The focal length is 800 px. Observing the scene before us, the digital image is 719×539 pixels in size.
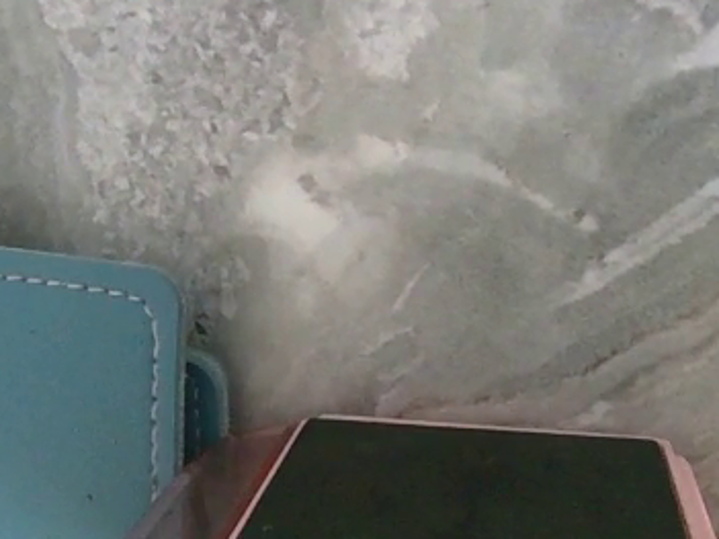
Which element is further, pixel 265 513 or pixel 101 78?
pixel 101 78

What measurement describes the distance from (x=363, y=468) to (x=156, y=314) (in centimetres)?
3.2

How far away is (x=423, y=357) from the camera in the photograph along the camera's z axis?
0.348ft

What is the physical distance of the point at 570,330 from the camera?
10.0 cm

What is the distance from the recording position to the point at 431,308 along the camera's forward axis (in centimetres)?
10.4

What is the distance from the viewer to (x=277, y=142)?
4.09 inches

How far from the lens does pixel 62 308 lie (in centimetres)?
10.0

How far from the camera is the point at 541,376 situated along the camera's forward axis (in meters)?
0.102

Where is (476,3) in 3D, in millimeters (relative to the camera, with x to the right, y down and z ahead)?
(13, -30, 93)

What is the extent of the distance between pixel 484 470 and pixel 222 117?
55 millimetres

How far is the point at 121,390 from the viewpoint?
0.100 m

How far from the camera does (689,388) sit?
9.8cm

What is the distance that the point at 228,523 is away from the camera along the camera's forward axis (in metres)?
0.082

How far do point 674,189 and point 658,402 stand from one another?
27 mm

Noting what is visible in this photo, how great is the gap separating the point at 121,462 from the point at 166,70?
0.050 metres

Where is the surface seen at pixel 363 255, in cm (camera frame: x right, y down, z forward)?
(0.1, -0.2, 10.5)

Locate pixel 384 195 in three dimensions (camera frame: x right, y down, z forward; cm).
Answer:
(0.3, -0.9, 10.2)

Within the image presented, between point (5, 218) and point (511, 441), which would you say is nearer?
point (511, 441)

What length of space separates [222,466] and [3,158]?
5.5 cm
